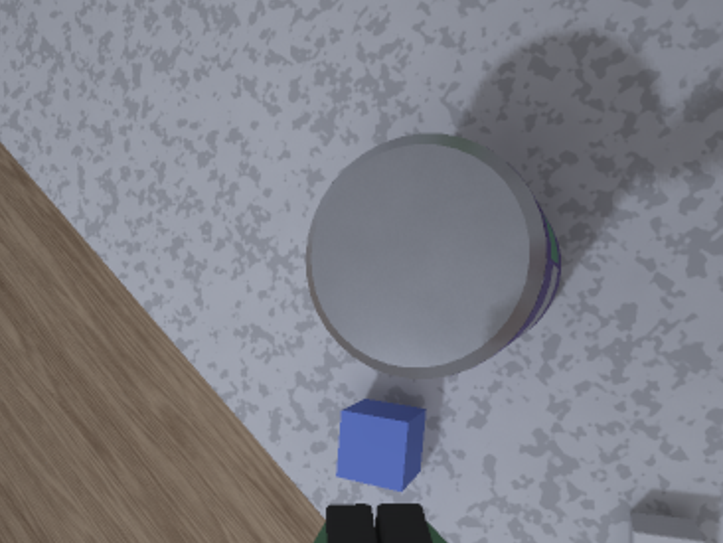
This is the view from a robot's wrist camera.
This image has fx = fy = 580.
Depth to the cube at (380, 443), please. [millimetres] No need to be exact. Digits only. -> 259
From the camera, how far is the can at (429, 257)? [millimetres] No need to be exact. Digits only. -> 174
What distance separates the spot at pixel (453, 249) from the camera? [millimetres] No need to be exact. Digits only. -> 172
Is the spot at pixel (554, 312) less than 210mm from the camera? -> no
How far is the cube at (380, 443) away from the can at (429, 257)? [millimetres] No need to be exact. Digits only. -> 118
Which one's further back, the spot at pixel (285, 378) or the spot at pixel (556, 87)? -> spot at pixel (285, 378)
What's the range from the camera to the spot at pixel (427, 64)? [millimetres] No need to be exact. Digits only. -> 291
